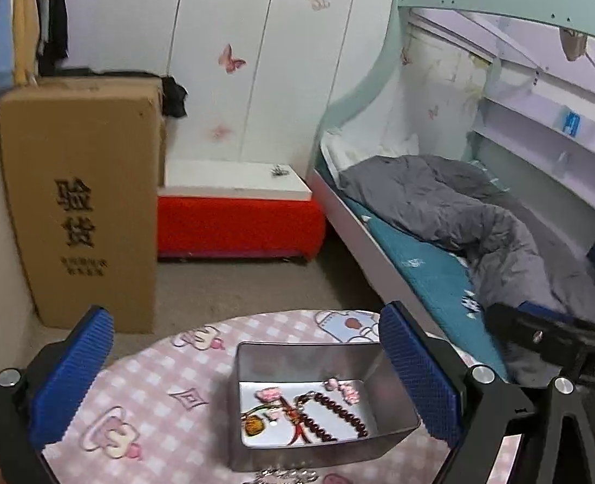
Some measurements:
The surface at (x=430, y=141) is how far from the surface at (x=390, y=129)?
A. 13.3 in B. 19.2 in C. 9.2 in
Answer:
A. 13.3 in
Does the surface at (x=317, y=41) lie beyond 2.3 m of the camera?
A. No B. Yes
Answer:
A. No
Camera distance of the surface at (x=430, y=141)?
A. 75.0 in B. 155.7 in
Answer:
A. 75.0 in
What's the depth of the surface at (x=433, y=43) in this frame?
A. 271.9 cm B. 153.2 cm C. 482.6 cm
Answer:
B. 153.2 cm
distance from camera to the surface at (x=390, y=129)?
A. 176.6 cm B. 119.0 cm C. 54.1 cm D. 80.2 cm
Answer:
A. 176.6 cm
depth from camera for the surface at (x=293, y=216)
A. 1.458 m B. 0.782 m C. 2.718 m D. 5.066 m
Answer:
A. 1.458 m
